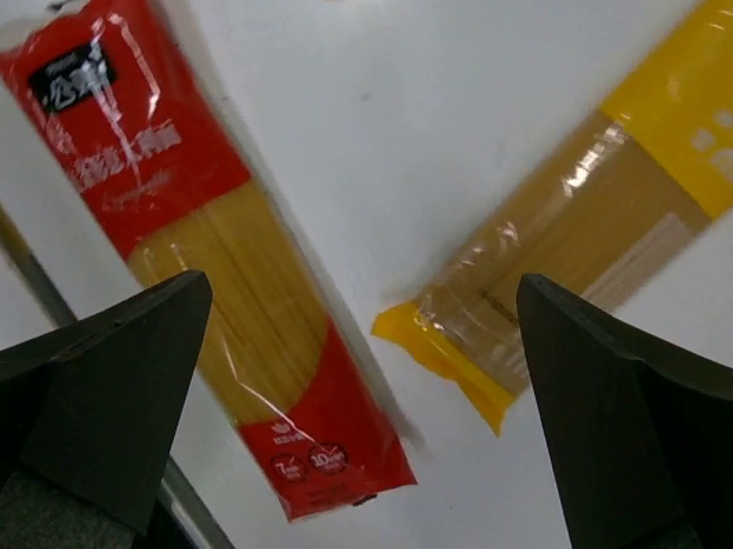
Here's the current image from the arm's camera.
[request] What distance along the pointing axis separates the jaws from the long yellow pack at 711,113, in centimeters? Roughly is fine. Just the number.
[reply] 11
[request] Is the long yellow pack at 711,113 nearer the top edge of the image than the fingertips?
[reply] yes
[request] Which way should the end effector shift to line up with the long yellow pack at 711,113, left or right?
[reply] right
